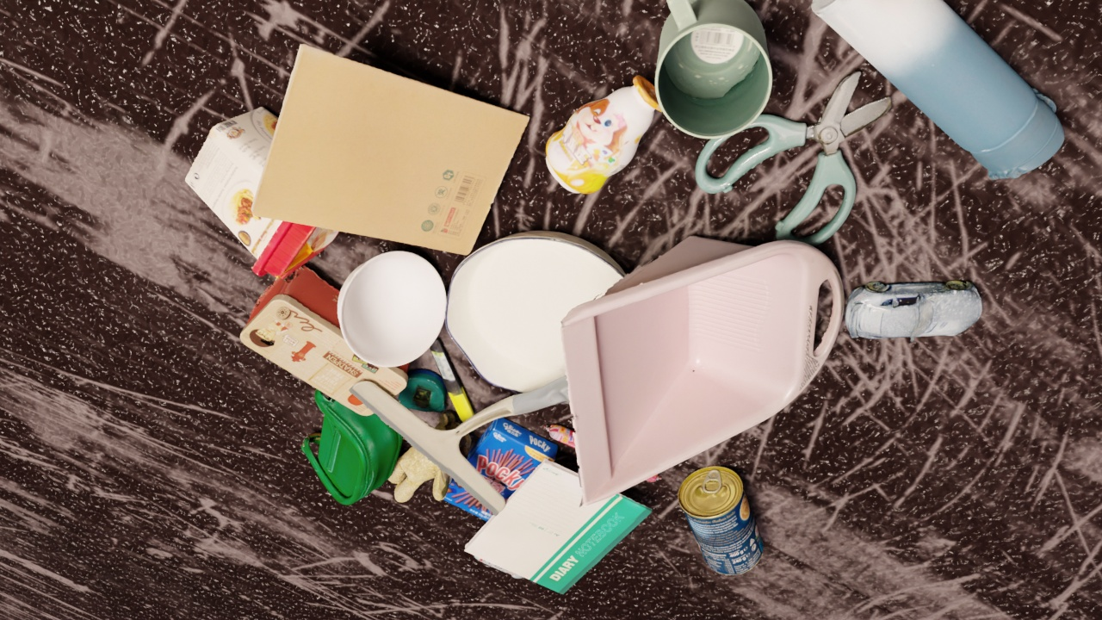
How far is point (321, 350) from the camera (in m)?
0.819
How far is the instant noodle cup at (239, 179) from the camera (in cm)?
73.5
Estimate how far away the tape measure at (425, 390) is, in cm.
91.3
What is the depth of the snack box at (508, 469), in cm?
97.4
